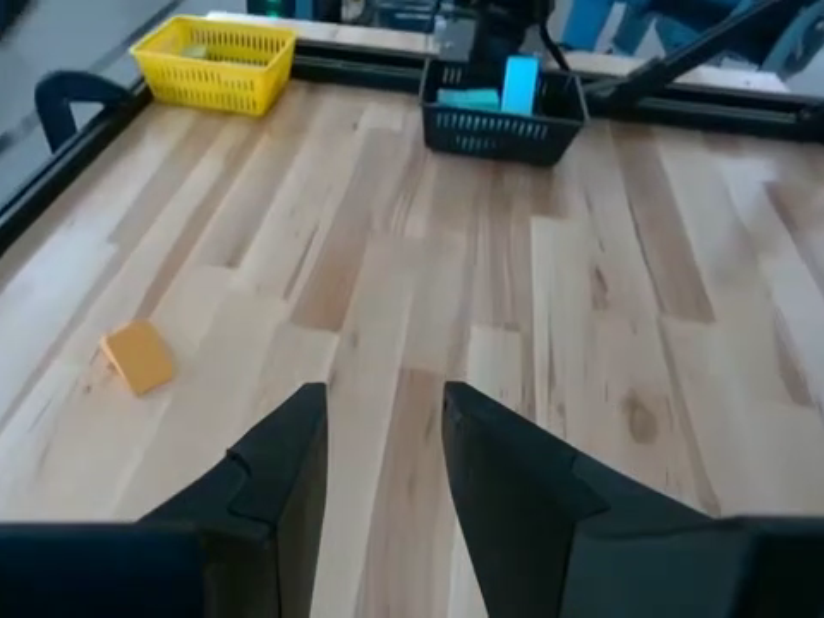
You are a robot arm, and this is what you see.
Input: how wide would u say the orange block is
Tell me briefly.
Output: The orange block: about 3.3 centimeters.
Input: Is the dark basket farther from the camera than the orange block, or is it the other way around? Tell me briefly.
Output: Farther: the dark basket
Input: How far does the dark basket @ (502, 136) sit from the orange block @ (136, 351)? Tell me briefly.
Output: ~37.7 centimeters
